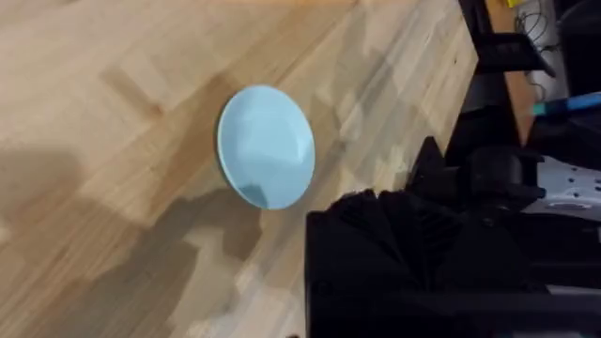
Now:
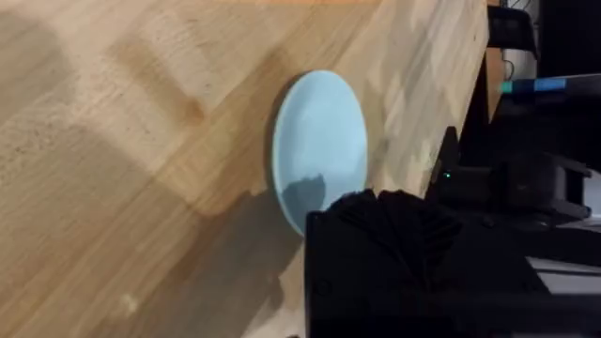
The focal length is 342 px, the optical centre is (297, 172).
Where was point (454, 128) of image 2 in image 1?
[432, 137]
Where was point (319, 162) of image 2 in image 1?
[264, 154]
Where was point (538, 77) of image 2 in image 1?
[571, 96]
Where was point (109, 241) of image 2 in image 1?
[98, 181]
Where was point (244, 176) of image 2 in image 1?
[197, 154]
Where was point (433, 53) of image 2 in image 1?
[396, 75]
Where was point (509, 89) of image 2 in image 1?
[542, 111]
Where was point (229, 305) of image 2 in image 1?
[187, 242]
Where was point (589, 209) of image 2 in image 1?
[543, 190]
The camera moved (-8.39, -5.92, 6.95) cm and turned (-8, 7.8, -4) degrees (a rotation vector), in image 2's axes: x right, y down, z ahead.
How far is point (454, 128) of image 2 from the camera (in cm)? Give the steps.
In image 1: (432, 137)
Lens distortion: small
Without the rotation = (432, 137) rotated by (8, -7.8, 4) degrees = (387, 98)
Disparity in x = 387 - 454 = -67 px
Pixels from centre = 387 - 297 = 90 px
Depth = (focal length × move right - pixels from centre × move ahead) / disparity = (342 × (-8.39) - 90 × 6.95) / (-67) = (-2869.38 - 625.5) / (-67) = -3494.88 / (-67) = 52.2 cm
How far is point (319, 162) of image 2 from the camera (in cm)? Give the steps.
In image 1: (264, 154)
Lens distortion: small
Without the rotation = (264, 154) rotated by (8, -7.8, 4) degrees = (218, 100)
Disparity in x = 218 - 319 = -101 px
Pixels from centre = 218 - 297 = -79 px
Depth = (focal length × move right - pixels from centre × move ahead) / disparity = (342 × (-8.39) - (-79) × 6.95) / (-101) = (-2869.38 - (-549.05)) / (-101) = -2320.33 / (-101) = 23.0 cm
